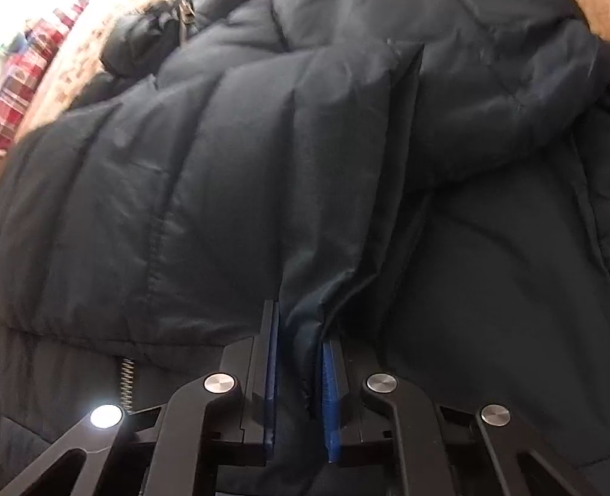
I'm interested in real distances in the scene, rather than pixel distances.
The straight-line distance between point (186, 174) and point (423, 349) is 0.106 meters.
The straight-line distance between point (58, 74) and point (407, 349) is 0.794 meters.
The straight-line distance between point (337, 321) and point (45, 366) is 0.190 meters.
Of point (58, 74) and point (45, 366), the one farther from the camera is point (58, 74).
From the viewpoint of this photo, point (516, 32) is 0.113 meters away.
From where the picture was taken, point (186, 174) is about 0.136 meters away.
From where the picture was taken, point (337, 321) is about 0.104 meters away.
